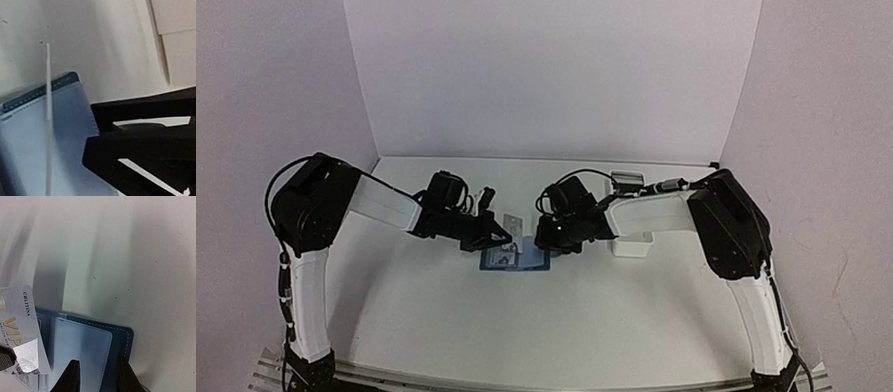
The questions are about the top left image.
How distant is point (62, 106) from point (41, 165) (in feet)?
0.100

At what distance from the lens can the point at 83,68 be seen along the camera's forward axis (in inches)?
7.35

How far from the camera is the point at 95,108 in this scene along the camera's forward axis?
16.8 centimetres

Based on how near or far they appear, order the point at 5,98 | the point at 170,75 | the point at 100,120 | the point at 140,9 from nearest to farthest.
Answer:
the point at 5,98, the point at 100,120, the point at 140,9, the point at 170,75

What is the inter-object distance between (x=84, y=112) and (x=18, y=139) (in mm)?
41

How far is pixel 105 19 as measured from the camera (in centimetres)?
21.6

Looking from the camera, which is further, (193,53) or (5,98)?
(193,53)

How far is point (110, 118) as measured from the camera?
0.169 meters

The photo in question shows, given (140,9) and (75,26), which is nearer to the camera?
(75,26)

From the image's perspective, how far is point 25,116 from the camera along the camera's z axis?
0.432ft

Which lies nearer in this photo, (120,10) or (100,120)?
(100,120)

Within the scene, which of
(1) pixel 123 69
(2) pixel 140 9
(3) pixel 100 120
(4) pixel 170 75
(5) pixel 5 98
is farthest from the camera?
(4) pixel 170 75

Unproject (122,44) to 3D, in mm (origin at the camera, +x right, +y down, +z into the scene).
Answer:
(19, -40, 234)

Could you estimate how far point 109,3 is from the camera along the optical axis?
225 millimetres

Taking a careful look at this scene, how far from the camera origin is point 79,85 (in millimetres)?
157

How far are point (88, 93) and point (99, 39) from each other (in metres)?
0.041

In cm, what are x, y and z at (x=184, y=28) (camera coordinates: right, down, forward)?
(8.2, -6.4, 28.1)

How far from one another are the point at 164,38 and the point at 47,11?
163 mm

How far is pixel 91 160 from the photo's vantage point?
145mm

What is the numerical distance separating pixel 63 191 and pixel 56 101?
4.2 cm

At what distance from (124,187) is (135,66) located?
12.5 centimetres

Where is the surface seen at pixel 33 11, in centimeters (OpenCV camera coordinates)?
(-3.3, -4.5, 15.4)

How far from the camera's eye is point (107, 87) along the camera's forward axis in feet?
0.681
